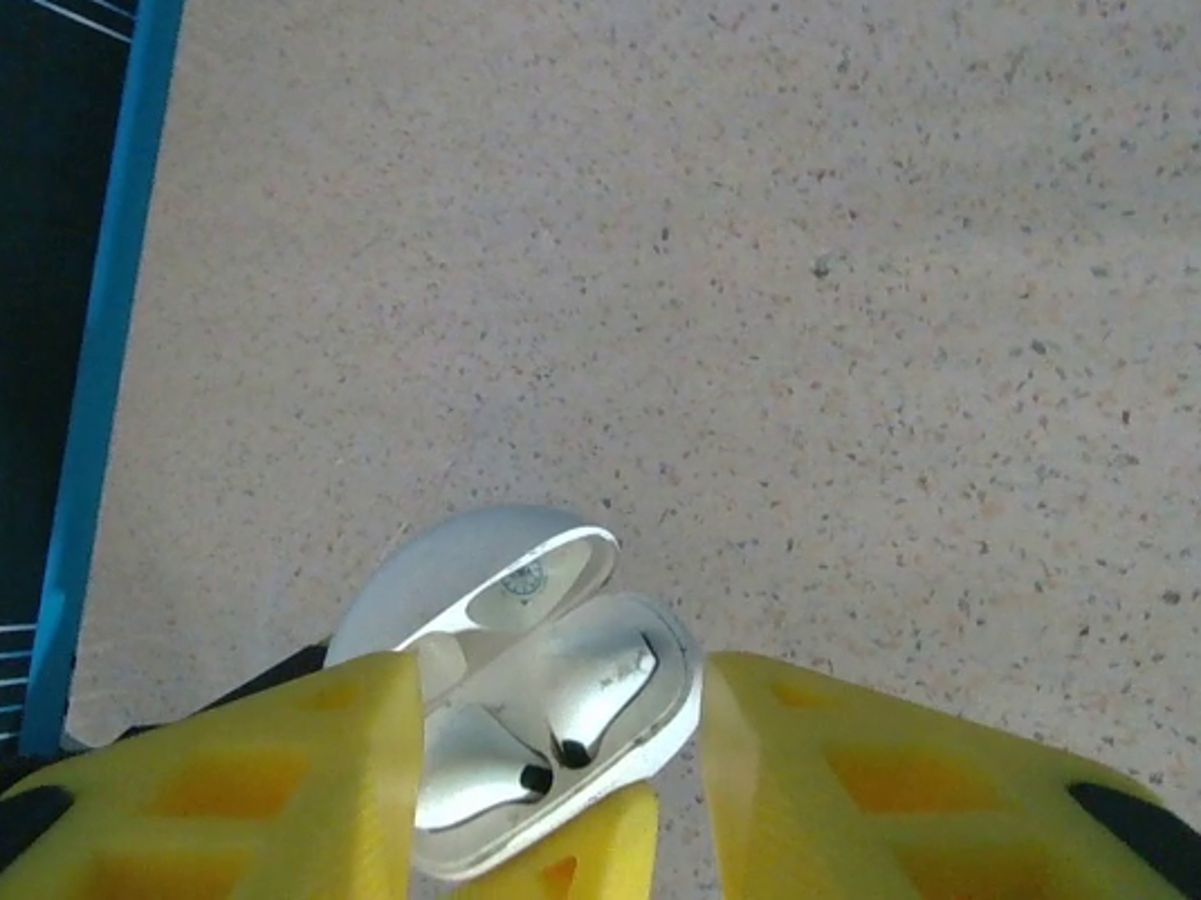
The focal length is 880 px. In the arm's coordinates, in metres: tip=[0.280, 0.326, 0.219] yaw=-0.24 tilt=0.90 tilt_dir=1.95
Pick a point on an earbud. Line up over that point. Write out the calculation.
Earbud: at (481, 770)
Going straight down, the gripper lands at: (684, 673)
Offset right in the picture: about -0.021 m
Offset up in the picture: about -0.012 m
Picture right, in the arm's axes = (cos(yaw), sin(yaw)) = (cos(-0.24), sin(-0.24)) = (0.971, -0.238)
Picture up, in the arm's axes = (-sin(yaw), cos(yaw)) = (0.238, 0.971)
Move = offset right * picture right + offset up * picture up = -0.021 * (0.971, -0.238) + (-0.012) * (0.238, 0.971) = (-0.023, -0.007) m
Target = tip + move = (0.280, 0.326) + (-0.023, -0.007) = (0.257, 0.319) m
Distance to move = sqrt((-0.023)^2 + (-0.007)^2) = 0.024 m
Lined up already (within 0.02 m)? 0.024 >= 0.02, so no
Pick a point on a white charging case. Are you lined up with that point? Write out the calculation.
White charging case: at (501, 607)
Going straight down, the gripper lands at: (684, 673)
Offset right in the picture: about -0.021 m
Offset up in the picture: about 0.008 m
Picture right, in the arm's axes = (cos(yaw), sin(yaw)) = (cos(-0.24), sin(-0.24)) = (0.971, -0.238)
Picture up, in the arm's axes = (-sin(yaw), cos(yaw)) = (0.238, 0.971)
Move = offset right * picture right + offset up * picture up = -0.021 * (0.971, -0.238) + 0.008 * (0.238, 0.971) = (-0.018, 0.013) m
Target = tip + move = (0.280, 0.326) + (-0.018, 0.013) = (0.262, 0.339) m
Distance to move = sqrt((-0.018)^2 + 0.013^2) = 0.022 m
Lined up (within 0.02 m)? 0.022 >= 0.02, so no
